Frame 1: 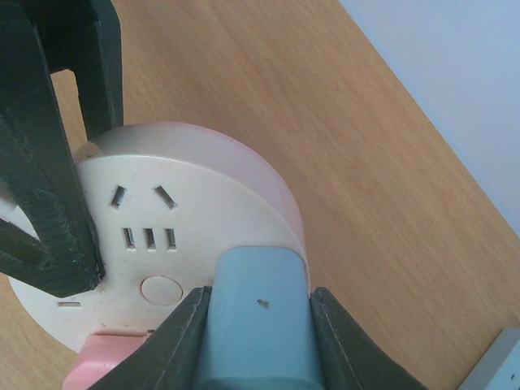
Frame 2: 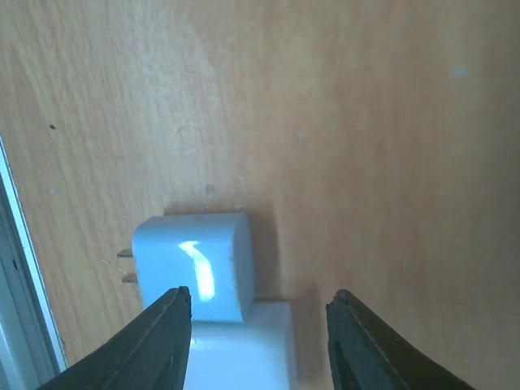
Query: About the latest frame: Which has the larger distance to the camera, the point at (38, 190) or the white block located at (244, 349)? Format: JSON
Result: {"result": "point at (38, 190)"}
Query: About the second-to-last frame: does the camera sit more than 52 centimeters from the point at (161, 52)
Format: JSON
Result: {"result": false}
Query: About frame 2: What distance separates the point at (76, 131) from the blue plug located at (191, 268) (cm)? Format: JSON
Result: {"result_cm": 8.4}
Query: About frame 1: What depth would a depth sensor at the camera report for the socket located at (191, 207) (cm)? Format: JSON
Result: {"result_cm": 9.0}
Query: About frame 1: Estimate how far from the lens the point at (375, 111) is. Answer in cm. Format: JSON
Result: {"result_cm": 41.0}
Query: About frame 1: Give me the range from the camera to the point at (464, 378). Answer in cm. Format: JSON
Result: {"result_cm": 33.2}
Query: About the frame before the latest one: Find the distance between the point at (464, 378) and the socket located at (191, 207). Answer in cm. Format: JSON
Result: {"result_cm": 38.7}
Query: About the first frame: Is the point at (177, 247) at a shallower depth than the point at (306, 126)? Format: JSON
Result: {"result": true}
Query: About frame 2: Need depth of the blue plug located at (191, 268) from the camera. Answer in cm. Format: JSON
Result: {"result_cm": 12.2}
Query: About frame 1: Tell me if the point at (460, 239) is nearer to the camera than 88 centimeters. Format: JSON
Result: {"result": true}
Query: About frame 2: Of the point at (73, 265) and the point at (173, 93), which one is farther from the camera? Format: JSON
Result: {"result": "point at (73, 265)"}
